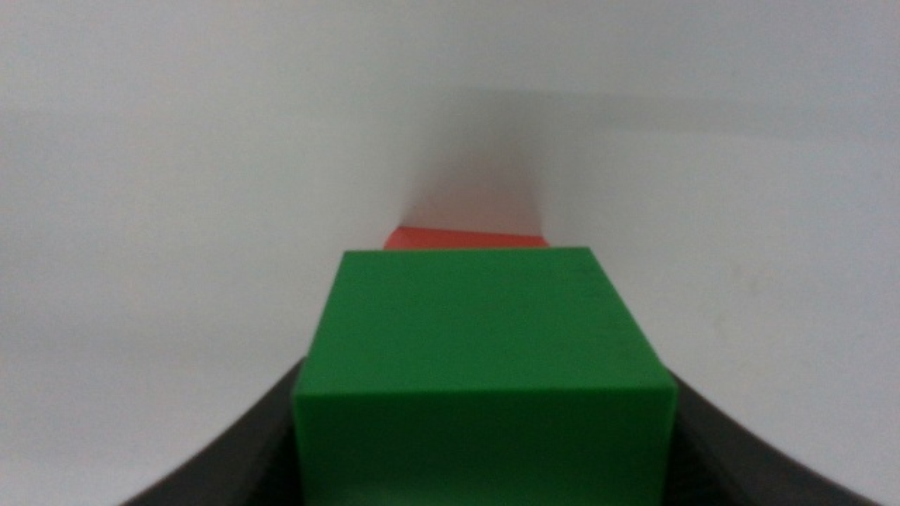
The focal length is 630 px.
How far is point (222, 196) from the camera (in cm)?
21.0
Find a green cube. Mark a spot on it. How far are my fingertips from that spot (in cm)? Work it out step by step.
Where the fingertips would meet: at (479, 427), depth ~ 11.9 cm
Green cube: at (485, 387), depth ~ 8.3 cm
Forward = object depth - fingertip depth = 8.3 - 11.9 = -3.6 cm
Right of the fingertips ~ -0.1 cm
Down from the fingertips ~ -1.5 cm
Total distance = sqrt(forward**2 + right**2 + down**2) = sqrt((-3.6)**2 + (-0.1)**2 + (-1.5)**2) = 3.9 cm
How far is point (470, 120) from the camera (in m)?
0.21
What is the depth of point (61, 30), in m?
0.20
